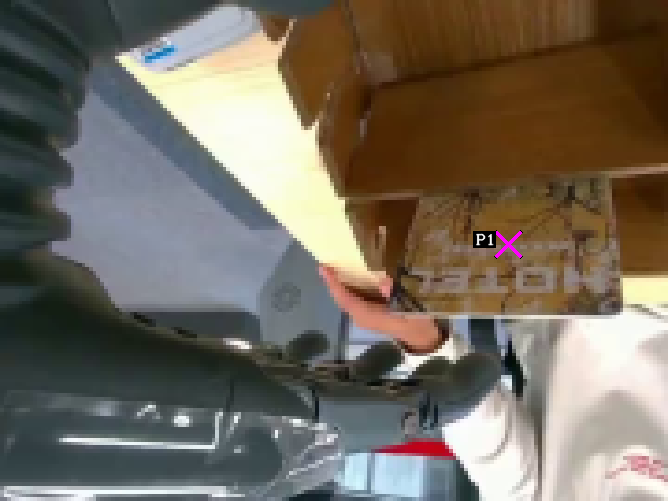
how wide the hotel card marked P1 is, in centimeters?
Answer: ~5.4 cm
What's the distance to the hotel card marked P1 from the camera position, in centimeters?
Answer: ~11.7 cm
